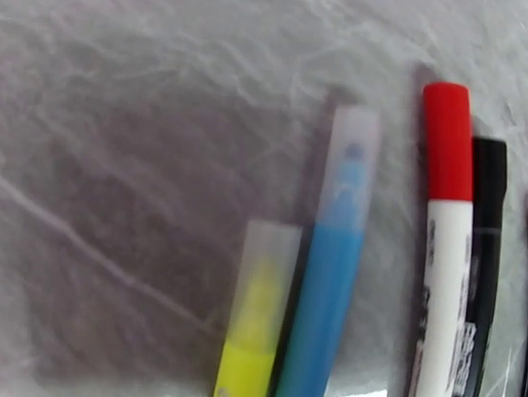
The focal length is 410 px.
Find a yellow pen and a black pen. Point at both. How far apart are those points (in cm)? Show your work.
Yellow pen: pixel (244, 387), depth ≈ 11.3 cm
Black pen: pixel (484, 262), depth ≈ 11.6 cm
Gap in the image plane ≈ 8.8 cm
Depth gap = 11.6 - 11.3 = 0.3 cm
Total distance = √(gap in the image plane² + depth gap²) = √(8.8² + 0.3²) = 8.8 cm
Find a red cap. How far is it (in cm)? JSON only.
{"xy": [446, 142], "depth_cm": 10.9}
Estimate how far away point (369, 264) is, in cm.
12.5
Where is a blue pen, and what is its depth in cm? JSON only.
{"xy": [323, 302], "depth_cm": 11.1}
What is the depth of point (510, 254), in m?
0.132
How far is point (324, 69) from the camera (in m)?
0.114
